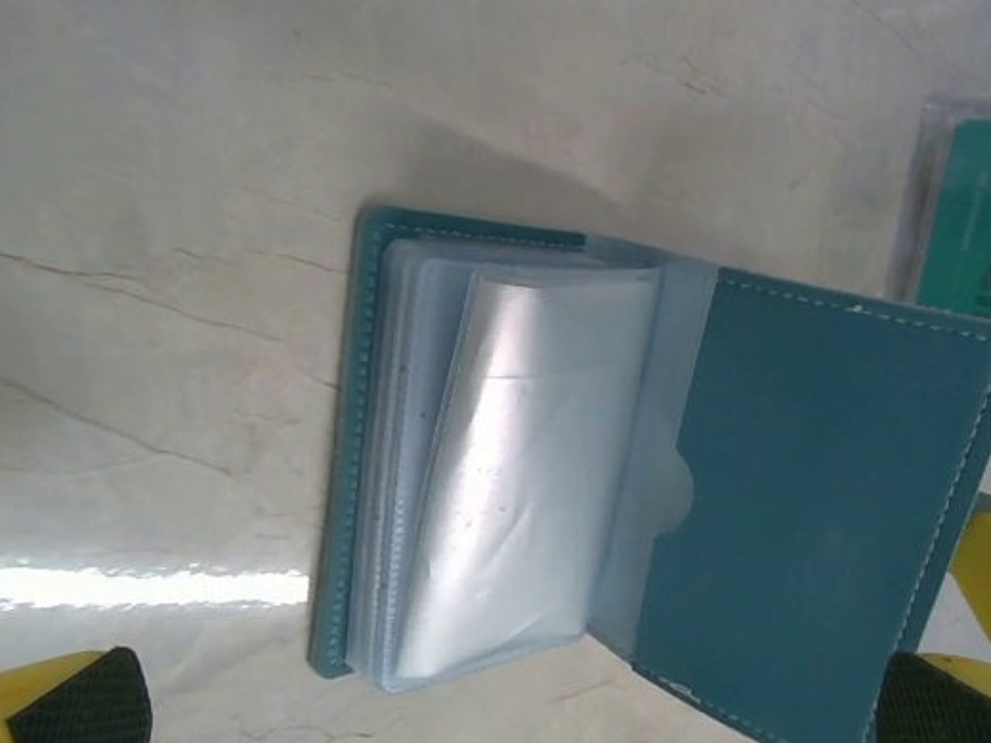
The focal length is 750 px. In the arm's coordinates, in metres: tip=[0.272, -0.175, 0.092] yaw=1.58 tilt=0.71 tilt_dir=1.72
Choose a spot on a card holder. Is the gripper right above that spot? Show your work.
Card holder: at (804, 449)
Where the gripper would land: (261, 487)
Gap right in the picture ≈ 0.087 m
Gap up in the picture ≈ 0.004 m
Picture right, in the arm's axes = (cos(yaw), sin(yaw)) = (cos(1.58), sin(1.58)) = (-0.009, 1.000)
Picture up, in the arm's axes = (-sin(yaw), cos(yaw)) = (-1.000, -0.009)
Move = gap right * picture right + gap up * picture up = 0.087 * (-0.009, 1.000) + 0.004 * (-1.000, -0.009) = (-0.005, 0.087) m
New position = tip + move = (0.272, -0.175) + (-0.005, 0.087) = (0.267, -0.088) m
Length of the move = sqrt((-0.005)^2 + 0.087^2) = 0.087 m
Lined up (within 0.02 m)? 0.087 >= 0.02, so no
